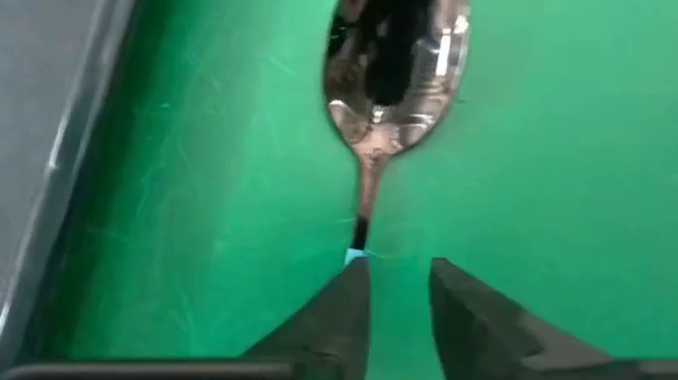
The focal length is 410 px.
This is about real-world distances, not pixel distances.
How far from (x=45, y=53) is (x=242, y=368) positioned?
153mm

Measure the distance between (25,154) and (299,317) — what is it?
125mm

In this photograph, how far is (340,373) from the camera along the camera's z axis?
5.9cm

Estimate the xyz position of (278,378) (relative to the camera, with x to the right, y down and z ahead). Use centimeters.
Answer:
(-0.5, 1.6, 3.5)

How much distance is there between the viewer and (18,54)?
0.143 meters

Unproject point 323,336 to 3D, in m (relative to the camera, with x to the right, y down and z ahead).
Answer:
(-0.002, 0.023, 0.063)

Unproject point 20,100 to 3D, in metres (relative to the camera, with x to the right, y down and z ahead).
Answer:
(-0.106, -0.030, 0.143)

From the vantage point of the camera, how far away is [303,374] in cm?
3.8

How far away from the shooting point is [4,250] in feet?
0.452

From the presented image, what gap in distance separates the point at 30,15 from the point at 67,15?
0.011 metres

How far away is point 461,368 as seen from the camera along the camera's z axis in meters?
0.079

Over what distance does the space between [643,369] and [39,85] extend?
0.576 feet

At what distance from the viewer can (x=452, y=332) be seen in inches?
3.27

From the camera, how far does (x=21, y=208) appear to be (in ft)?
0.458

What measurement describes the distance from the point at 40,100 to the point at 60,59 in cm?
1.6

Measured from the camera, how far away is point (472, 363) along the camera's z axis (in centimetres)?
7.3

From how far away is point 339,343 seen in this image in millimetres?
62

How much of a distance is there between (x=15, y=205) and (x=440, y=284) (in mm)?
139
